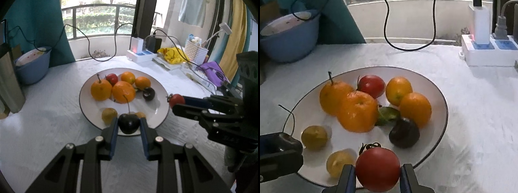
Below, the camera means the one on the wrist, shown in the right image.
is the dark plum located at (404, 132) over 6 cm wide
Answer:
No
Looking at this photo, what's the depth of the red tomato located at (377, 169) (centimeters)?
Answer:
Around 11.4 cm
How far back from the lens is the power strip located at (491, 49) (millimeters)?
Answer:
Around 268 mm
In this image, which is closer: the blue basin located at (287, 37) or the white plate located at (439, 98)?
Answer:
The white plate
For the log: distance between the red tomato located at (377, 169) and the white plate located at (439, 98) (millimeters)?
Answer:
Around 123 mm
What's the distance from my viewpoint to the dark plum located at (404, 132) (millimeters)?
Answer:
Around 183 mm
